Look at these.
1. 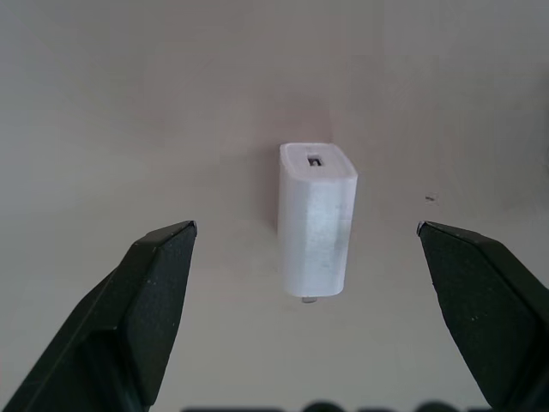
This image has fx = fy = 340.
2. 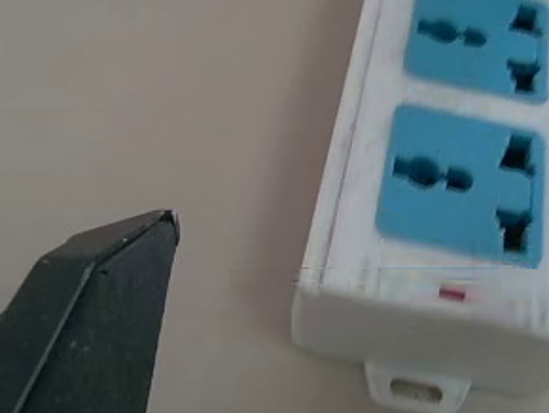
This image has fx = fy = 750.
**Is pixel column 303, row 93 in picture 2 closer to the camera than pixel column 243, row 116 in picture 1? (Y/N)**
N

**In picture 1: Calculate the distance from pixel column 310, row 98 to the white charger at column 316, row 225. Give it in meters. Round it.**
0.05m

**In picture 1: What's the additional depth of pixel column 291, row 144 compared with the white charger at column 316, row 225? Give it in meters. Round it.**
0.02m

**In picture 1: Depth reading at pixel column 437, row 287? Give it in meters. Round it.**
0.09m

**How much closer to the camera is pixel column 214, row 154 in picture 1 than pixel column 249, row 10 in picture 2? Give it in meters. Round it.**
0.07m

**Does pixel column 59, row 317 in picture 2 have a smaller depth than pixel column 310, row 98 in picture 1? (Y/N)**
Y

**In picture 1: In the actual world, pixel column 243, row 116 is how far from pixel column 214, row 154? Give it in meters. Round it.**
0.02m

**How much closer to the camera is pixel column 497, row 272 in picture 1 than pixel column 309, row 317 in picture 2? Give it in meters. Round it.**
0.08m

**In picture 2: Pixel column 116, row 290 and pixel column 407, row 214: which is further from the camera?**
Pixel column 407, row 214

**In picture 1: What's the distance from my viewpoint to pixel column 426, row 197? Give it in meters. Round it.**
0.15m

